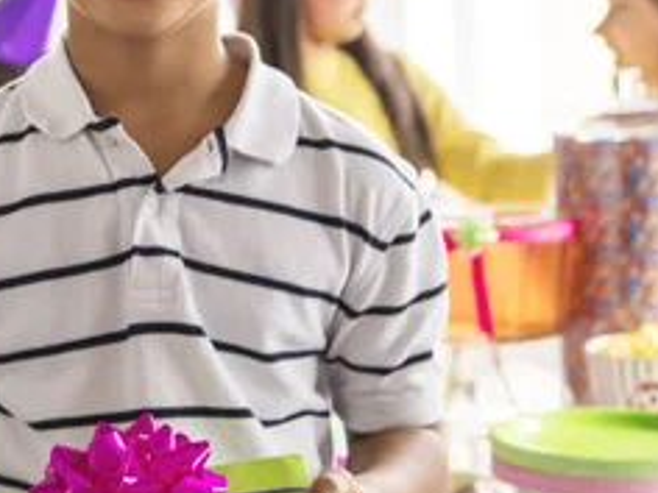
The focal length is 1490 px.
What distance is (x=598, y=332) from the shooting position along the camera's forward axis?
1.29 m

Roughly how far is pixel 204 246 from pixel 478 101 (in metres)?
2.27

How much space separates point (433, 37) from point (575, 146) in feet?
5.46

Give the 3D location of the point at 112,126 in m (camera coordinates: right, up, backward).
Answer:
(-0.11, 0.06, -0.73)

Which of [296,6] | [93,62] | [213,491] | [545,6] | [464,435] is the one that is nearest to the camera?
[213,491]

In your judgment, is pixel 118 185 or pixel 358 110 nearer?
pixel 118 185

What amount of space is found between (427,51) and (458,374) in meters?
1.63

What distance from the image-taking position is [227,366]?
2.36 feet

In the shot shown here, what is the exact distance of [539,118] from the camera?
2.91 meters

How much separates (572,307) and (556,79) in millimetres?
1612

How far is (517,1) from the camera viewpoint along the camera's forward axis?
2890 mm

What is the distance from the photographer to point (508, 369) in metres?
1.56

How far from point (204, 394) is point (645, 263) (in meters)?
0.63

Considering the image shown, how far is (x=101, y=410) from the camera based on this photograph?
71 centimetres

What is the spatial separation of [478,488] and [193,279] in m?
0.45

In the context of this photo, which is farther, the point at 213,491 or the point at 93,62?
the point at 93,62

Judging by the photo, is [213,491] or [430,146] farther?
[430,146]

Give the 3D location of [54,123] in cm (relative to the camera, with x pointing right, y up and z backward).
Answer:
(-14, 6, -73)

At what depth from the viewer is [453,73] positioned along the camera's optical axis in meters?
2.94

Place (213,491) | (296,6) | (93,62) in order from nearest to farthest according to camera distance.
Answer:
1. (213,491)
2. (93,62)
3. (296,6)

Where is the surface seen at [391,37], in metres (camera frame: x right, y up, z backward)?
(0.12, 0.40, -2.87)

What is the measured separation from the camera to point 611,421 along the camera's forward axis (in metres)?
1.20

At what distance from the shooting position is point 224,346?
0.72m
